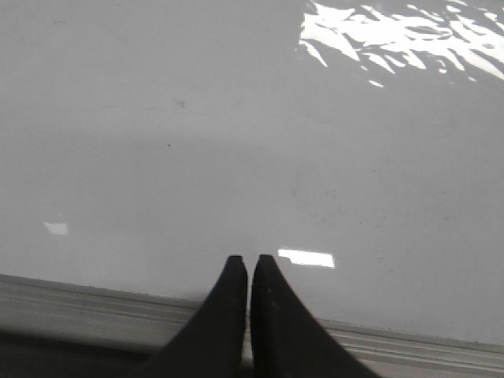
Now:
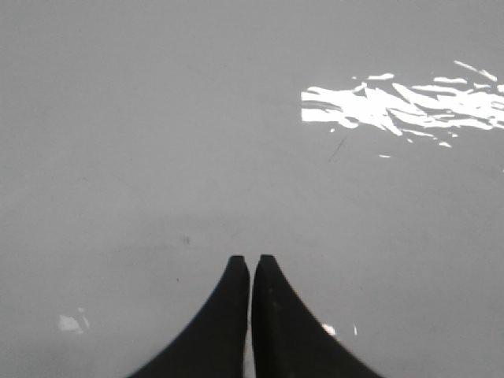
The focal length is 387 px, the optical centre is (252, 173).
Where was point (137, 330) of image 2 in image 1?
[122, 196]
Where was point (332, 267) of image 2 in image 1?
[344, 149]
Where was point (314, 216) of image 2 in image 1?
[331, 91]
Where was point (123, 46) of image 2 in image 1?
out of view
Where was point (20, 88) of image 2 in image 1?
out of view
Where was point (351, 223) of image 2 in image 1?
[372, 103]
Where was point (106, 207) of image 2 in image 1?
[88, 59]
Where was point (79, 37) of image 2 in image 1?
out of view
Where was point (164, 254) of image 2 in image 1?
[155, 119]
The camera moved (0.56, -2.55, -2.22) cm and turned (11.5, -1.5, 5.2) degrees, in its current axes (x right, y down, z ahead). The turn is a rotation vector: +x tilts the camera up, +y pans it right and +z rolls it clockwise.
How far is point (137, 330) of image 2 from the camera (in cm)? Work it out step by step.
In image 1: (122, 196)
Lens distortion: small
Corrected for the turn = (122, 196) rotated by (-11.5, 1.5, -5.2) degrees = (135, 287)
Shift in y = 287 − 330 = -43 px
Pixels from centre = 287 − 173 = 114 px
Depth = (focal length × move down − pixels from centre × move ahead) / shift = (387 × (-2.55) − 114 × (-2.22)) / (-43) = (-986.85 − (-253.08)) / (-43) = -733.77 / (-43) = 17.1 cm
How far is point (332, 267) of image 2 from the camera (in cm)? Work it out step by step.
In image 1: (344, 149)
Lens distortion: small
Corrected for the turn = (344, 149) rotated by (-11.5, 1.5, -5.2) degrees = (356, 218)
Shift in y = 218 − 267 = -49 px
Pixels from centre = 218 − 173 = 45 px
Depth = (focal length × move down − pixels from centre × move ahead) / shift = (387 × (-2.55) − 45 × (-2.22)) / (-49) = (-986.85 − (-99.9)) / (-49) = -886.95 / (-49) = 18.1 cm
